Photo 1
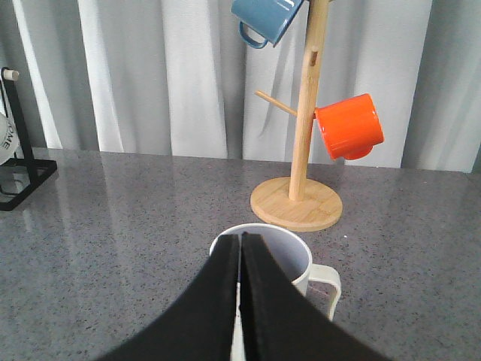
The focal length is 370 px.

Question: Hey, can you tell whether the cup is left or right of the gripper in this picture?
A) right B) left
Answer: A

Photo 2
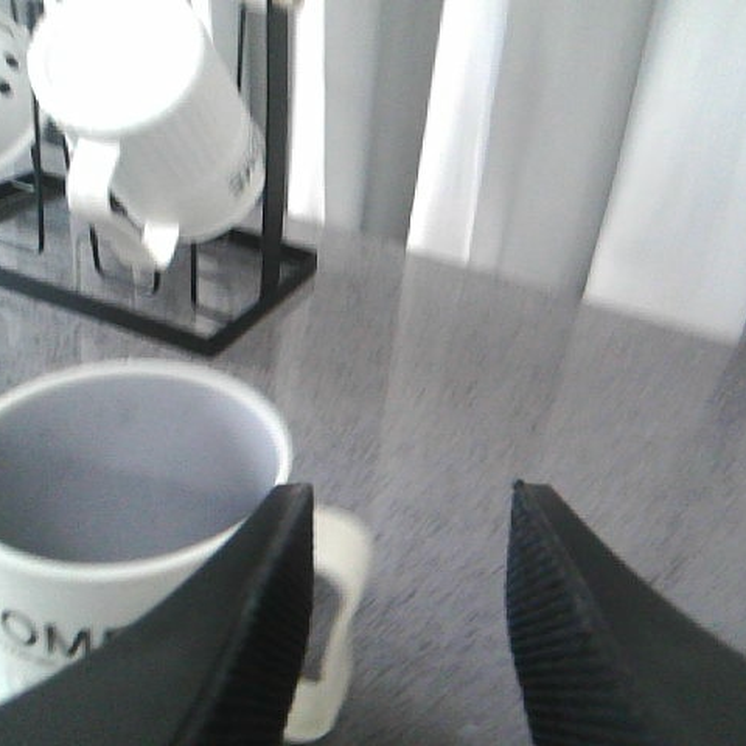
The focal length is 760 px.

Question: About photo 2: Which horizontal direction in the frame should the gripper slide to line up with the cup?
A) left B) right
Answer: A

